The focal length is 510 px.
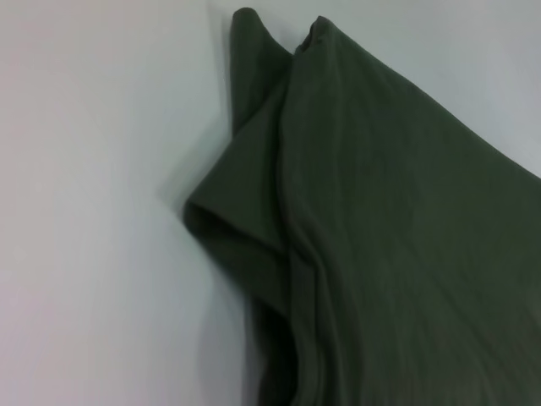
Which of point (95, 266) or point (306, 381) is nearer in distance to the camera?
point (95, 266)

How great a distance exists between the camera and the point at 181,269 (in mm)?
198

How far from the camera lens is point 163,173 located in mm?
211

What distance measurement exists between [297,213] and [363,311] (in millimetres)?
55

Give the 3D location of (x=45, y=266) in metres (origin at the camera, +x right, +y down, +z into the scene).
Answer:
(-0.071, 0.020, 0.168)

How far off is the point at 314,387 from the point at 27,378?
10.6 centimetres

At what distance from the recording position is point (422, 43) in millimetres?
436

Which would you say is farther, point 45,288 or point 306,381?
point 306,381

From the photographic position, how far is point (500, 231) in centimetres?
37.3

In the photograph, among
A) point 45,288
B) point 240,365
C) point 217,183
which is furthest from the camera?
point 217,183

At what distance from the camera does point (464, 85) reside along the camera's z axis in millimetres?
454

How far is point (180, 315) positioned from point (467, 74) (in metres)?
0.39

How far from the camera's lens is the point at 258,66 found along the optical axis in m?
0.28

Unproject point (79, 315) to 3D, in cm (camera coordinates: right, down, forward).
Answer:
(-6.0, 3.5, 16.7)

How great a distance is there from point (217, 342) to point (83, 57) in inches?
4.98

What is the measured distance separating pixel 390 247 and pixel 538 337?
14.1cm

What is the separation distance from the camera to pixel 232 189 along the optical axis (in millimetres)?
229

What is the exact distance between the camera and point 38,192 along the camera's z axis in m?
0.18

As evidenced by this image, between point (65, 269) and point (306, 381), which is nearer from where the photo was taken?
point (65, 269)

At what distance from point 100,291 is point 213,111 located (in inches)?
4.24

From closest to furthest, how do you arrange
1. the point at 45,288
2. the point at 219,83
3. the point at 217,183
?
the point at 45,288, the point at 217,183, the point at 219,83

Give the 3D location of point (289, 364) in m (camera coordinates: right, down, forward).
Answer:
(0.010, 0.065, 0.211)

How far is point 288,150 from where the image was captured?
25.6 centimetres
